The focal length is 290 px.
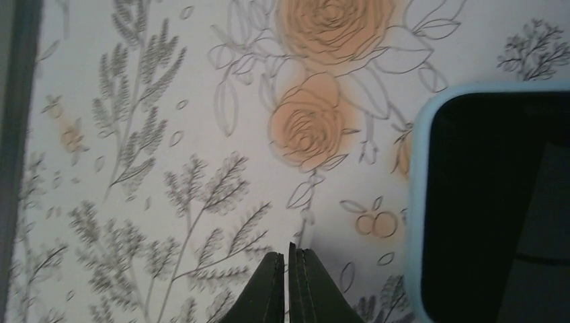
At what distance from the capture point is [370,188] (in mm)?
98

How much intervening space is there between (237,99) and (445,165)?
0.238 ft

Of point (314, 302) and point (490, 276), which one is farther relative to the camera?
point (490, 276)

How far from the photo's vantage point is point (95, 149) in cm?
11.9

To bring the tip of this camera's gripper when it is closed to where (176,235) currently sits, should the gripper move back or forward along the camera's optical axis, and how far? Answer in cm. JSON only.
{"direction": "forward", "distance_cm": 1.9}

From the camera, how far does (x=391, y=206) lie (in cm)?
9.7

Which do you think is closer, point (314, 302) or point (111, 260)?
point (314, 302)

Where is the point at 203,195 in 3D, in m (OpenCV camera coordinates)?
(-0.032, 0.012, 0.111)

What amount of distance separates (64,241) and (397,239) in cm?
13.8

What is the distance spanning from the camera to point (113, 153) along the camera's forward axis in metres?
0.12

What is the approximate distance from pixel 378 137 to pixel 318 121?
0.069 ft

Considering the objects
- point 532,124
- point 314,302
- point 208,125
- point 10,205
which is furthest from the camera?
point 10,205

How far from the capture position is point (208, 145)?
0.358 feet

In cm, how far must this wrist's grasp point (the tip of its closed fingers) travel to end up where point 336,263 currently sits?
1.7

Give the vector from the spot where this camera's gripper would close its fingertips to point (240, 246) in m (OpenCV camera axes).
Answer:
(-0.019, -0.003, 0.014)

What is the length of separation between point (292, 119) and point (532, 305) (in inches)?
3.76

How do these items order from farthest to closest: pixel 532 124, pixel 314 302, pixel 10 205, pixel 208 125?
1. pixel 10 205
2. pixel 208 125
3. pixel 532 124
4. pixel 314 302

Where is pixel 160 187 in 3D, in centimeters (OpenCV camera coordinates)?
(-5.0, 0.9, 11.4)

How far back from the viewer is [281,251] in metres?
0.11

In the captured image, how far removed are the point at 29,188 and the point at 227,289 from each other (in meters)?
0.10

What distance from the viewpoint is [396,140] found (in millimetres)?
96

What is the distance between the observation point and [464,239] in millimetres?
88

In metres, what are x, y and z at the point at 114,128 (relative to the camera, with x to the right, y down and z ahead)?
(-0.070, -0.014, 0.117)

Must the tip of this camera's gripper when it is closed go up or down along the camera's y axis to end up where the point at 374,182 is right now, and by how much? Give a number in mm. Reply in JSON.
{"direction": "up", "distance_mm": 28}

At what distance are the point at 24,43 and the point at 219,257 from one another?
0.12 meters

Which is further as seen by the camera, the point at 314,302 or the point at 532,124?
the point at 532,124

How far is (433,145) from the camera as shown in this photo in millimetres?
84
